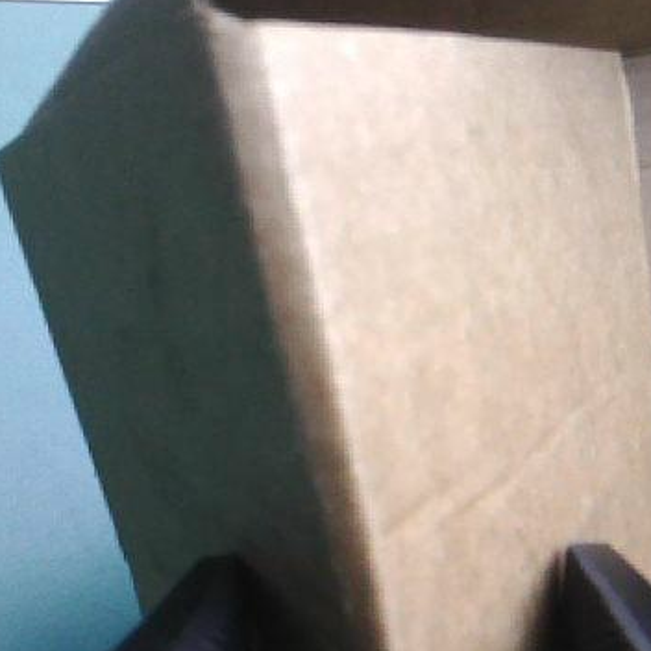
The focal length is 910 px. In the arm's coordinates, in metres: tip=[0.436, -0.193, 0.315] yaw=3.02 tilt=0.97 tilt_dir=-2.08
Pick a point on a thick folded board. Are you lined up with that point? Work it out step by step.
Thick folded board: pixel (461, 311)
Spot straight below the gripper: (410, 616)
Error right in the picture: about -0.008 m (measured in the arm's xy plane; from this camera angle, the point appears right of the landing spot)
Error up in the picture: about 0.029 m
Picture right, in the arm's axes = (cos(yaw), sin(yaw)) = (cos(3.02), sin(3.02)) = (-0.993, 0.121)
Picture up, in the arm's axes = (-sin(yaw), cos(yaw)) = (-0.121, -0.993)
Move = error right * picture right + error up * picture up = -0.008 * (-0.993, 0.121) + 0.029 * (-0.121, -0.993) = (0.004, -0.030) m
Target = tip + move = (0.436, -0.193) + (0.004, -0.030) = (0.440, -0.223) m
Length of the move = sqrt(0.004^2 + (-0.030)^2) = 0.030 m
Lined up (within 0.02 m)? 0.030 >= 0.02, so no
